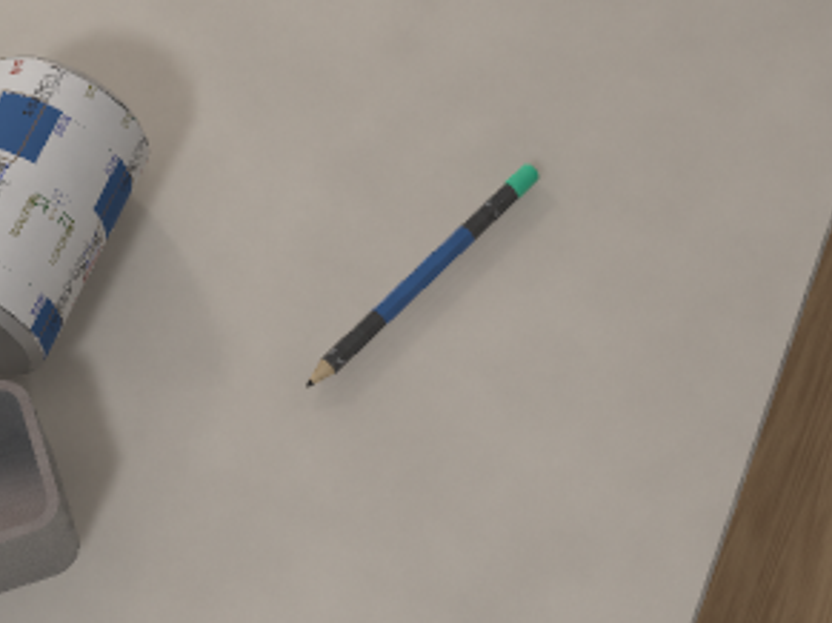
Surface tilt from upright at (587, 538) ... 90 deg
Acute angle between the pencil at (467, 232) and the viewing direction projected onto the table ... 41 deg
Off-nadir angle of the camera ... 29 deg
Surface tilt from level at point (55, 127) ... 21 deg
